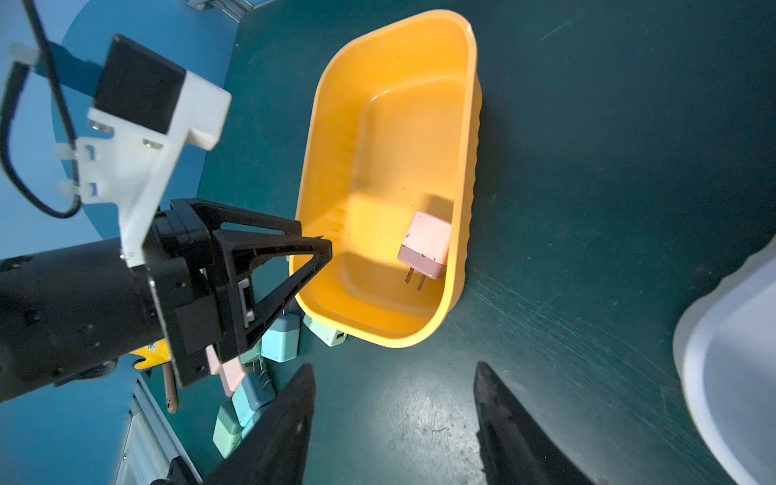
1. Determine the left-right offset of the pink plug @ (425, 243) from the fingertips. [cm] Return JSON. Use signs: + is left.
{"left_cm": -2.7}
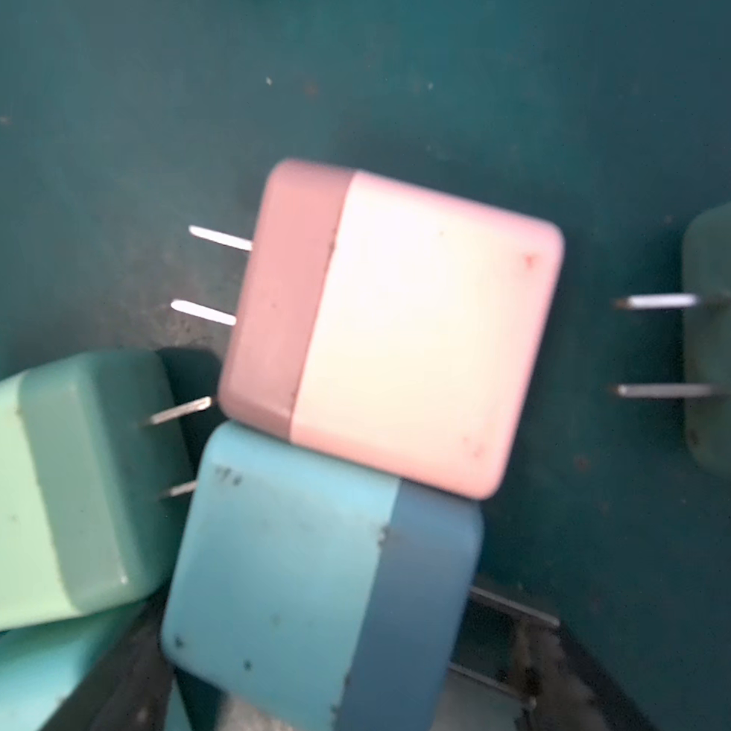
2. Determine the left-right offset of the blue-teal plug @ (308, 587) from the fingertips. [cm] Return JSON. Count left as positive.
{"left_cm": 0.8}
